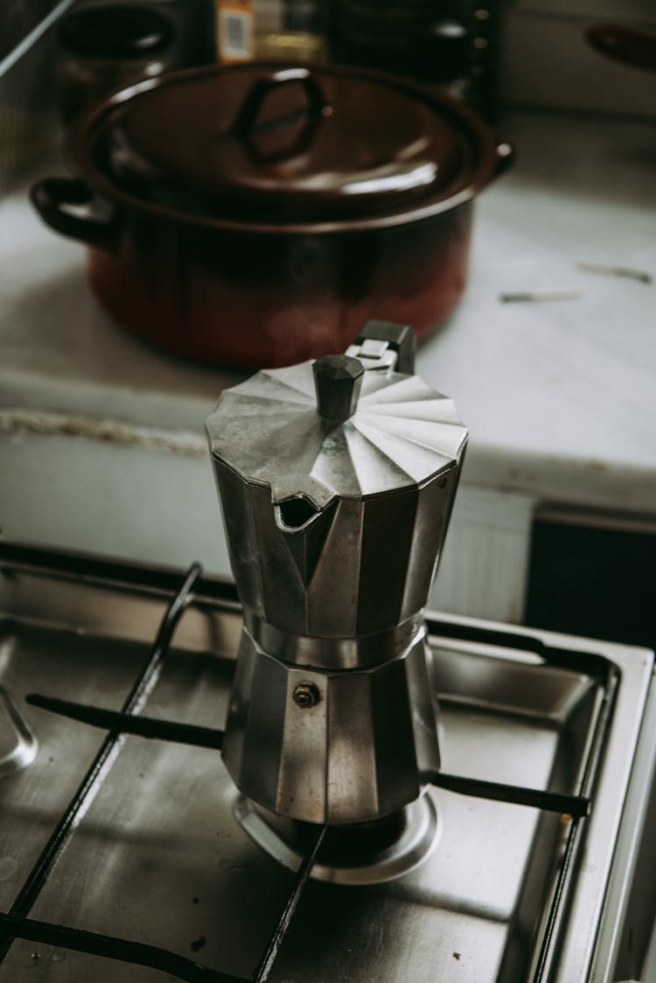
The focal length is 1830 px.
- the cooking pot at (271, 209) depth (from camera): 1106 mm.
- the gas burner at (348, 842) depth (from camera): 852 mm.
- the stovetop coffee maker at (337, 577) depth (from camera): 762 mm.
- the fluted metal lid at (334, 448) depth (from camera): 755 mm.
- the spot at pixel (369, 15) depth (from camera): 1408 mm.
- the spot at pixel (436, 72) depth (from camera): 1375 mm.
